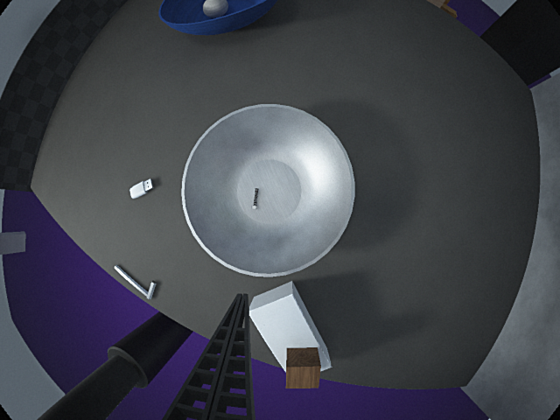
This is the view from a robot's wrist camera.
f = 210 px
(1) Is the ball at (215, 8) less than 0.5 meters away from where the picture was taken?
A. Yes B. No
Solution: A. Yes
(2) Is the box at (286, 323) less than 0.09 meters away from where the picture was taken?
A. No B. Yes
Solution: A. No
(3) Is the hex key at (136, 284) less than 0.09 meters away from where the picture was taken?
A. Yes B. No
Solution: B. No
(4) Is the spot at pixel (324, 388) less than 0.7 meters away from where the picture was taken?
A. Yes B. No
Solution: B. No
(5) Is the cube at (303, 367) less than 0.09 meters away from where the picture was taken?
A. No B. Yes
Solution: A. No
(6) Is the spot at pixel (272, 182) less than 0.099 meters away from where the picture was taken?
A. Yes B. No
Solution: B. No
